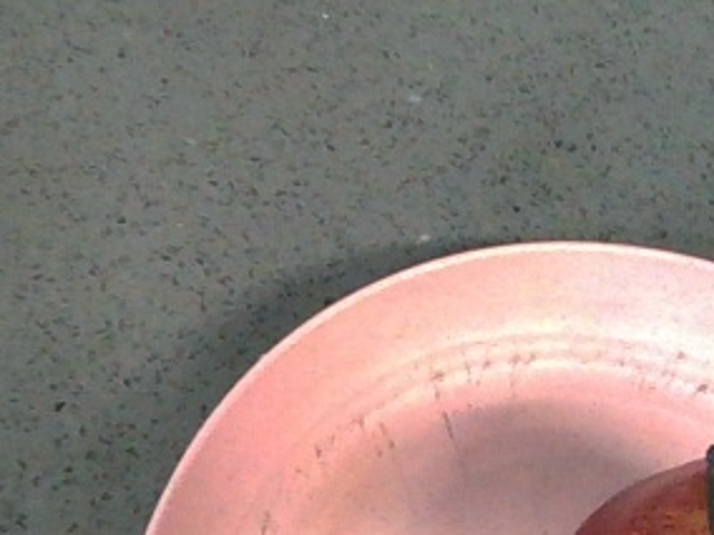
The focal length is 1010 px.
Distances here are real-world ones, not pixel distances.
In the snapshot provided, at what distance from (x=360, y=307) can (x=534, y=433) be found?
0.056 metres

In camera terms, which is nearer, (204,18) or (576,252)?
(576,252)

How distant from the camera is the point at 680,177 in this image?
326mm

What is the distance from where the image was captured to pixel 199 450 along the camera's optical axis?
21.9cm

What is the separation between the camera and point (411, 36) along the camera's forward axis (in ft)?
1.133

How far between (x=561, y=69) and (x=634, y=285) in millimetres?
103

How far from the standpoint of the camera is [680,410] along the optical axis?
273mm

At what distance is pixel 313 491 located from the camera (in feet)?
0.797

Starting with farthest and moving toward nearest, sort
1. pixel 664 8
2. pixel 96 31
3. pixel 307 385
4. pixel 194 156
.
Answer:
pixel 664 8, pixel 96 31, pixel 194 156, pixel 307 385

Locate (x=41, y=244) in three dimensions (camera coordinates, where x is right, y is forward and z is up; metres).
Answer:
(-0.089, 0.275, 0.006)

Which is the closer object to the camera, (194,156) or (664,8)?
(194,156)

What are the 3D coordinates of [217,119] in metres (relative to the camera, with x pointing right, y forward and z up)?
(-0.044, 0.312, 0.046)

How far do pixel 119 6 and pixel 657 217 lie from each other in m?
0.186

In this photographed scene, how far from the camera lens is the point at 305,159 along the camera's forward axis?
0.308 metres

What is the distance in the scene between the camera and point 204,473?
22.0 cm

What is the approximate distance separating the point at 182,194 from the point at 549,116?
12.2cm

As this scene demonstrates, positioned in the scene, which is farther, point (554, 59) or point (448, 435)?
point (554, 59)

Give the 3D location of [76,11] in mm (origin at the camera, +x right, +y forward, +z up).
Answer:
(-95, 331, 87)

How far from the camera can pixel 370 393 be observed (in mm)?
256

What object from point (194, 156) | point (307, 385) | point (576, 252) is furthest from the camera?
point (194, 156)

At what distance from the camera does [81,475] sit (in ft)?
0.788

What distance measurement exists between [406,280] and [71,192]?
0.105 metres
